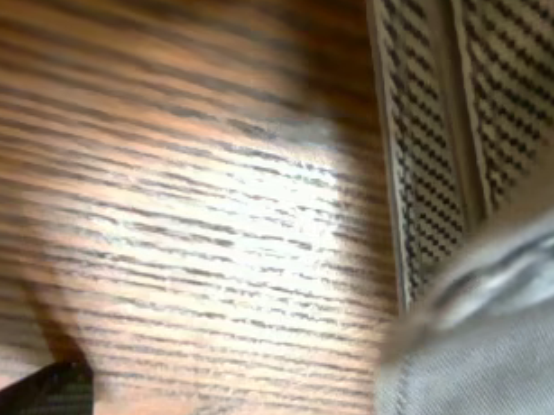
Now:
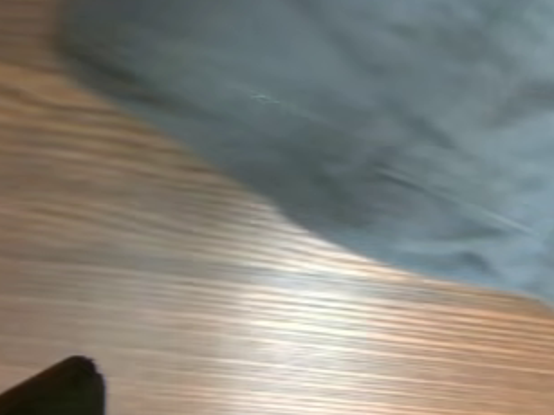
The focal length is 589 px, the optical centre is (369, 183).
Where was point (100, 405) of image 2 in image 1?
on the gripper
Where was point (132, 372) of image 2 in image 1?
[364, 312]
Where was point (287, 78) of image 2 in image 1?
out of view
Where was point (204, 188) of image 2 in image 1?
out of view
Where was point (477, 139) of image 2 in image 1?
out of view
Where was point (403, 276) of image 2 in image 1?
out of view
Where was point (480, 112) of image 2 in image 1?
out of view
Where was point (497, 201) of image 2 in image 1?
out of view
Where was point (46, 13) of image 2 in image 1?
out of view
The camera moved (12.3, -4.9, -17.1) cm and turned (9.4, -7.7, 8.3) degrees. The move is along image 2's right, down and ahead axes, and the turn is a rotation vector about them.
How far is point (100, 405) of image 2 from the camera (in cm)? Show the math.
Match in image 1: it moves with the camera, so can't triangulate
Estimated depth ≈ 9.7 cm
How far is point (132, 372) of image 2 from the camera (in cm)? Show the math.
Match in image 1: (364, 312)
Lens distortion: small
Corrected for the turn = (364, 312) rotated by (-9.4, 7.7, -8.3) degrees = (473, 413)
Shift in x = 473 - 132 = 341 px
Pixels from centre = 473 - 369 = 104 px
Depth = (focal length × move right - pixels from centre × move ahead) / shift = (589 × 12.3 - 104 × (-17.1)) / 341 = (7244.7 - (-1778.4)) / 341 = 9023.1 / 341 = 26.5 cm
